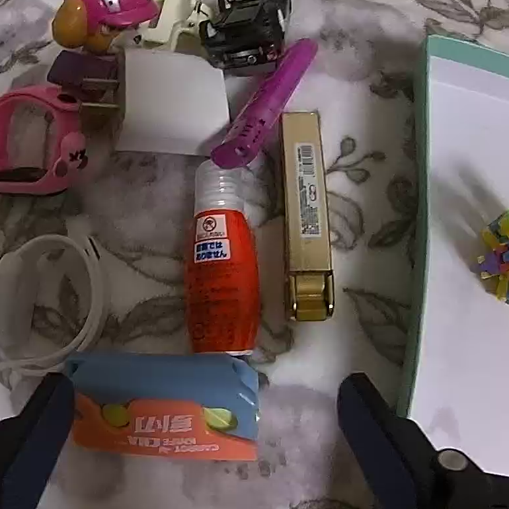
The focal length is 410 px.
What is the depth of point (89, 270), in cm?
15.1
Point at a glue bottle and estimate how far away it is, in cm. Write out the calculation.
Location: (222, 273)
Edges: (186, 259), (257, 256)
Size in the image = √((257 − 186)² + (259 − 256)²) = 71 px
Real size ≈ 2.6 cm
Distance from the camera = focal length × real size / size in the image = 410 × 2.6 / 71 = 15.0 cm
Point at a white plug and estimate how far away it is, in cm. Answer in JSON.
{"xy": [172, 101], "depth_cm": 14.3}
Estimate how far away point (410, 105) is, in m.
0.159
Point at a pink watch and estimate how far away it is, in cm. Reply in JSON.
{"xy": [27, 141], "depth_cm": 18.9}
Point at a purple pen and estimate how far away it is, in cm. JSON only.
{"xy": [265, 101], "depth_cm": 14.2}
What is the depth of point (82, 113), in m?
0.149
